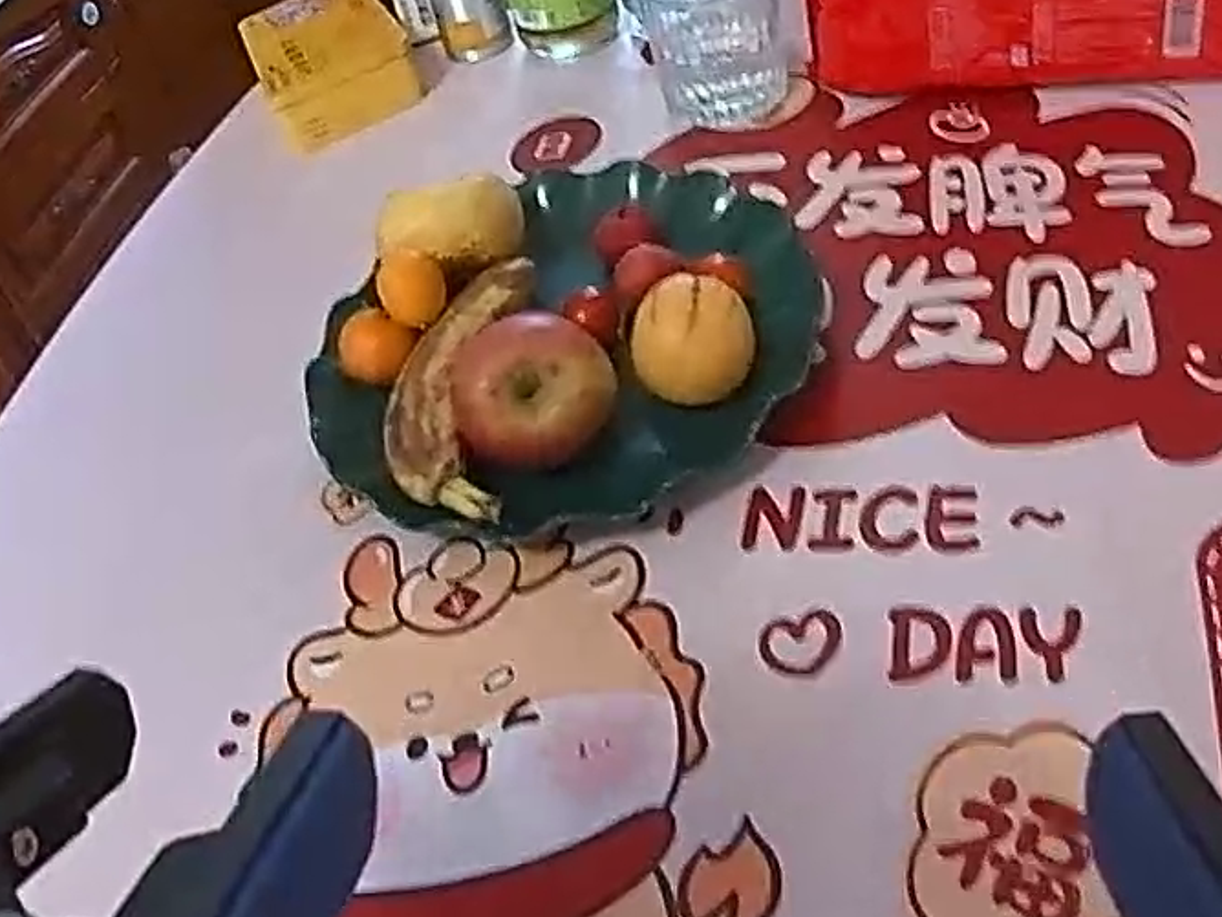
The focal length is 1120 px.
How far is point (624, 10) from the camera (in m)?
0.75
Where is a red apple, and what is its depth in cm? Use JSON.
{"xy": [533, 390], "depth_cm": 44.1}
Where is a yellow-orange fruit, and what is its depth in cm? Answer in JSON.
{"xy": [692, 335], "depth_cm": 45.0}
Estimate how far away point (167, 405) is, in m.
0.55
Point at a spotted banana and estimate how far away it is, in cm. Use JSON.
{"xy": [436, 385], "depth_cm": 46.9}
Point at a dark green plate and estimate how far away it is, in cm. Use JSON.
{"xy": [692, 447], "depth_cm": 46.2}
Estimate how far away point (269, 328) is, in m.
0.58
